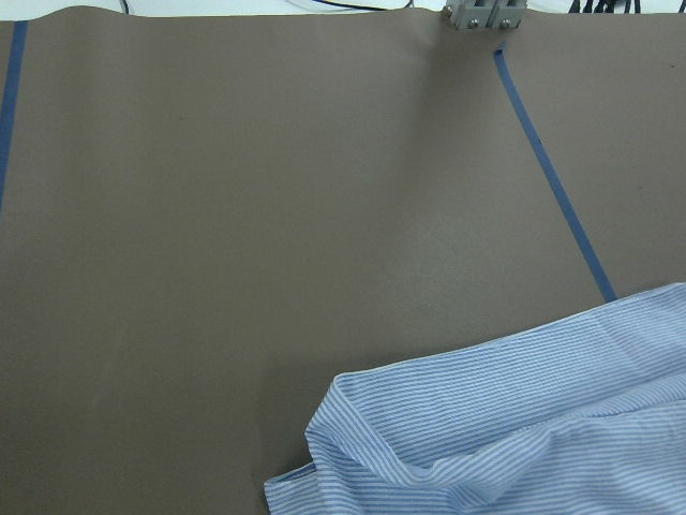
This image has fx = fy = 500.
The depth of pixel (x=582, y=268) is 14.0 in.
From the lens, pixel (x=585, y=196) is about 15.3 in away.
The distance from the camera to pixel (x=299, y=254) comes out to 13.0 in.
When pixel (x=601, y=426) and pixel (x=218, y=107) are compared by camera distance, the farther is pixel (x=218, y=107).
Weighing pixel (x=594, y=468) against pixel (x=675, y=119) for camera distance, the nearer is pixel (x=594, y=468).
